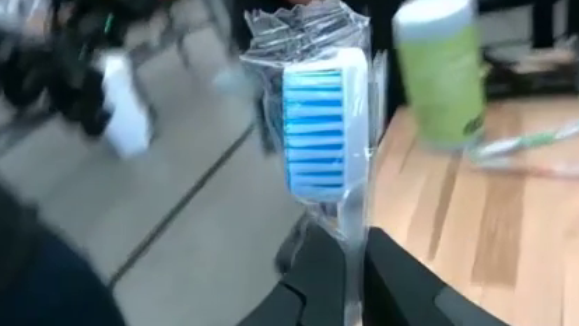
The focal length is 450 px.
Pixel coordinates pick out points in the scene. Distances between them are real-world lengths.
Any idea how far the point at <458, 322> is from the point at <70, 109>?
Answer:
66.8 centimetres
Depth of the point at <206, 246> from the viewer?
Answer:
209.3 centimetres
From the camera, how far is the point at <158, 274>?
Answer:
203.6 centimetres
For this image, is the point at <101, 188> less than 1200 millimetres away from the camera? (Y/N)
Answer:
N
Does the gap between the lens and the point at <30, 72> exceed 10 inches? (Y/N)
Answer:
Y
